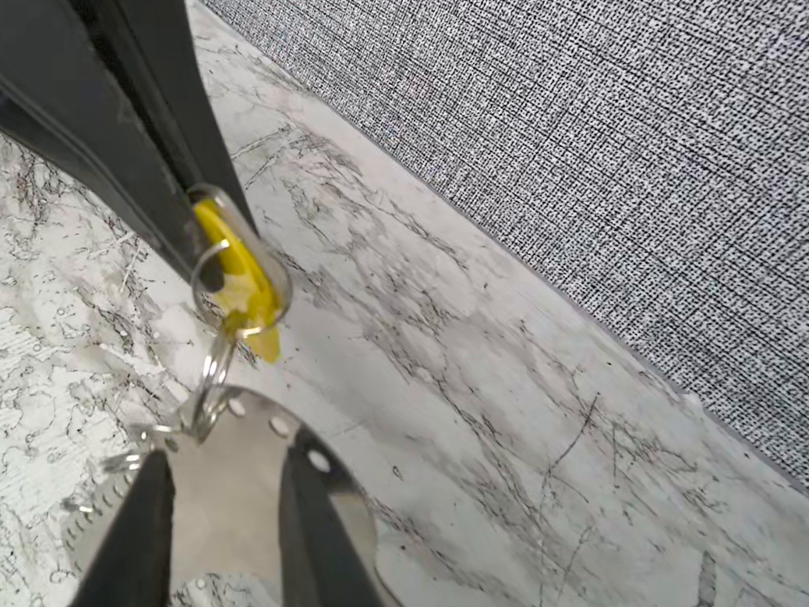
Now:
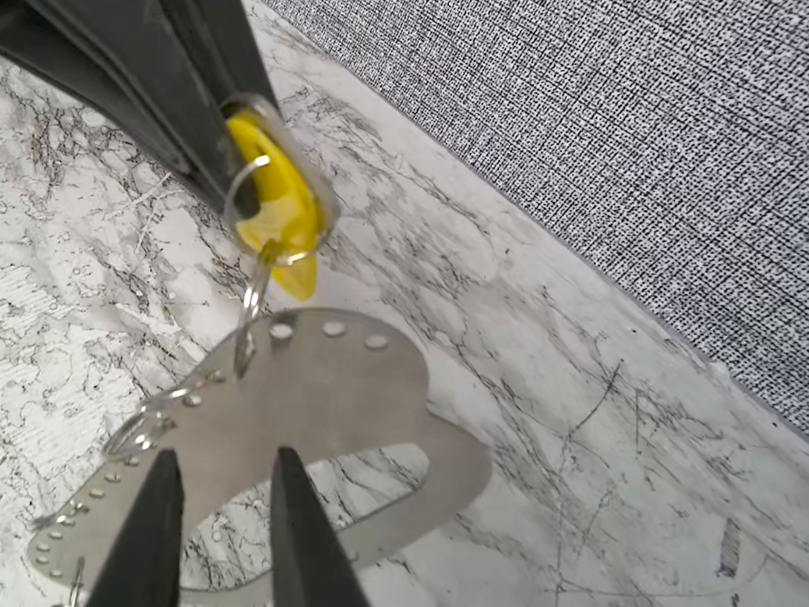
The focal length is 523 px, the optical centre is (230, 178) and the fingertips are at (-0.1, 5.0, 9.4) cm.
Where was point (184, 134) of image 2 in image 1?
[153, 218]
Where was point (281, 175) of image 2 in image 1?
[239, 258]
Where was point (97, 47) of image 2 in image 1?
[76, 143]
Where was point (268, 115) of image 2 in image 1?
[226, 206]
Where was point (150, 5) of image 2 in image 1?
[124, 107]
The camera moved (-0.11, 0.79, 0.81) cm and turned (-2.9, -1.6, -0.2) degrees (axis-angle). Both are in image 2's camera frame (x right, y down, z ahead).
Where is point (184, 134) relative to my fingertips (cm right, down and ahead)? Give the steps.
Match in image 1: (153, 218)
Lens distortion: small, but non-square pixels can throw off triangulation
Depth by eye ≈ 8.2 cm
Right of the camera = (x - centre x) × depth / focal length = (184 - 230) × 8.2 / 523 = -0.7 cm
Down from the camera = (y - centre y) × depth / focal length = (134 - 178) × 8.2 / 523 = -0.7 cm
From the fingertips = (right, down, depth) - fingertips = (-0.7, -0.7, 8.2) - (-0.1, 5.0, 9.4) = (-0.6, -5.7, -1.2) cm
Is that point where the fingertips would close? no
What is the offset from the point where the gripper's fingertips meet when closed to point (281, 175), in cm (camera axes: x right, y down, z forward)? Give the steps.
Match in image 1: (239, 258)
Lens distortion: small, but non-square pixels can throw off triangulation
Depth by eye ≈ 8.2 cm
Right of the camera = (x - centre x) × depth / focal length = (281 - 230) × 8.2 / 523 = 0.8 cm
Down from the camera = (y - centre y) × depth / focal length = (175 - 178) × 8.2 / 523 = 0.0 cm
From the fingertips = (right, down, depth) - fingertips = (0.8, 0.0, 8.2) - (-0.1, 5.0, 9.4) = (0.9, -5.0, -1.2) cm
Is that point where the fingertips would close? no
